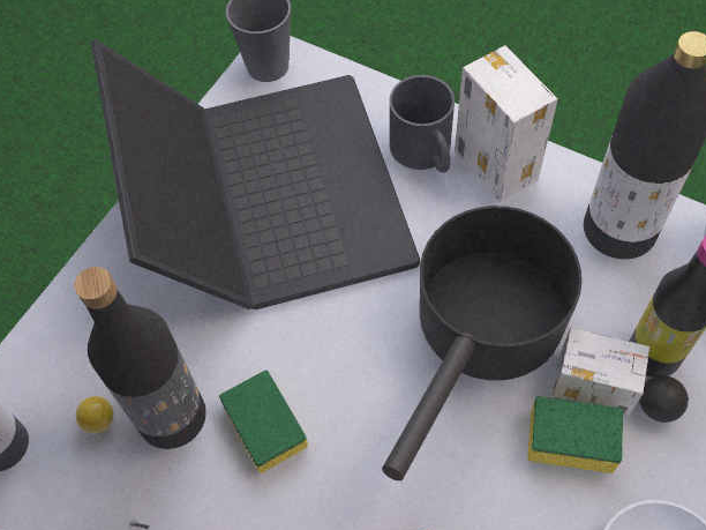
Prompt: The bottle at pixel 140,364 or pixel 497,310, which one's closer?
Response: the bottle at pixel 140,364

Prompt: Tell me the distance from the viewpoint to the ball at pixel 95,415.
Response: 0.955 m

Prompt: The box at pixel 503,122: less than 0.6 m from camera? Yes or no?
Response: no

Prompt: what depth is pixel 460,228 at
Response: 1.016 m

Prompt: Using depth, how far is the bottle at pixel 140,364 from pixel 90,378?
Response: 0.241 m

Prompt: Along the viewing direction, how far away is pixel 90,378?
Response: 1.017 m

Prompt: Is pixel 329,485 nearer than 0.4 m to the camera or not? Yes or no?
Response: no

